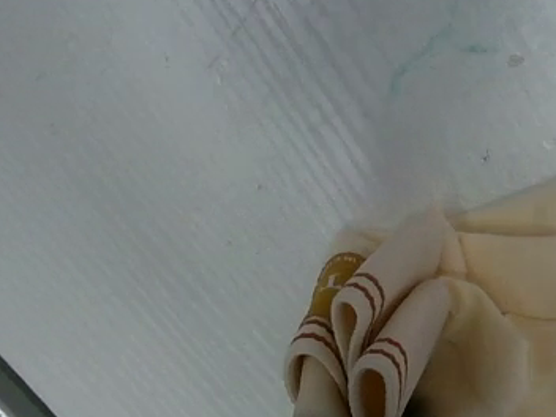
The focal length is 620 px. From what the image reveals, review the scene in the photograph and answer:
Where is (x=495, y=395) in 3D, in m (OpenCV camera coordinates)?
(0.046, 0.039, 0.124)

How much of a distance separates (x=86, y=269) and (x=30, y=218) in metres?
0.019

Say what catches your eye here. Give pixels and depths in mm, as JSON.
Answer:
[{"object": "cloth", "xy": [480, 365], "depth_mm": 123}]

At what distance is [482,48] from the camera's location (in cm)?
12.2

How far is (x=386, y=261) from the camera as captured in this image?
0.115 meters

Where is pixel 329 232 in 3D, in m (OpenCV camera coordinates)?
(0.012, 0.006, 0.147)

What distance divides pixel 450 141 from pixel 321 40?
34mm

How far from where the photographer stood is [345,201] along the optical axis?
0.143 metres

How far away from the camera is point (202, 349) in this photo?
0.567ft

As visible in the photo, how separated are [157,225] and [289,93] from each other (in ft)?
0.163

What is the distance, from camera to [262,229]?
0.152 meters

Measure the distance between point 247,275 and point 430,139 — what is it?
0.190 ft

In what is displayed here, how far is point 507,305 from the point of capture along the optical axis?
12.4 cm

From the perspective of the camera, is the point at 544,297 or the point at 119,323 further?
the point at 119,323

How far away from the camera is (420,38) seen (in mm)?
125

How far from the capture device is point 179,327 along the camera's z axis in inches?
6.78

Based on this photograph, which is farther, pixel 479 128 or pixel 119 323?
pixel 119 323
